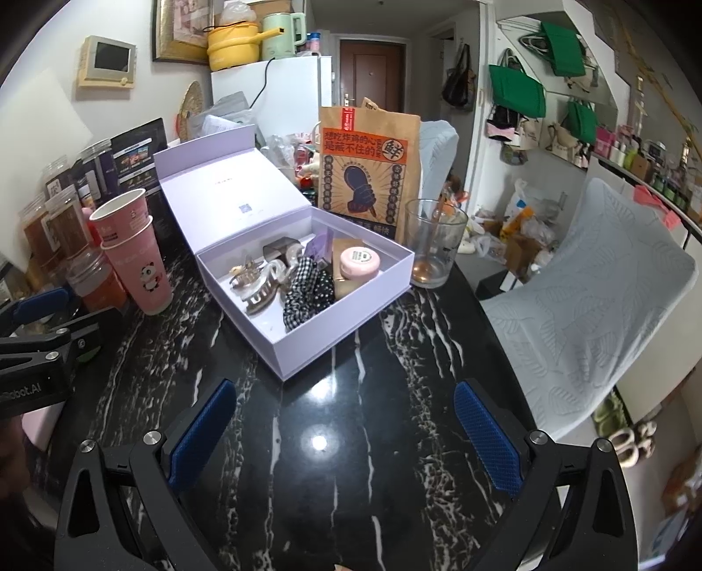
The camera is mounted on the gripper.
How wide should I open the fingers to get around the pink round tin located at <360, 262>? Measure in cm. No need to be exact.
I'd put it at 5 cm.
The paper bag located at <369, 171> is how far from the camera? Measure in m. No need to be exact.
Looks like 0.38 m.
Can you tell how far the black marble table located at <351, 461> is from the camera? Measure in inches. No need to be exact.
Approximately 8 in.
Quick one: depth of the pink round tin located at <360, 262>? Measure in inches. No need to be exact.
Estimated at 13 in.
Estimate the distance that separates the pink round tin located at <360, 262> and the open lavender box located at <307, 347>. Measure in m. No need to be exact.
My estimate is 0.12 m.
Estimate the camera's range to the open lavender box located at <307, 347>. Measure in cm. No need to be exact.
Roughly 27 cm from the viewpoint.
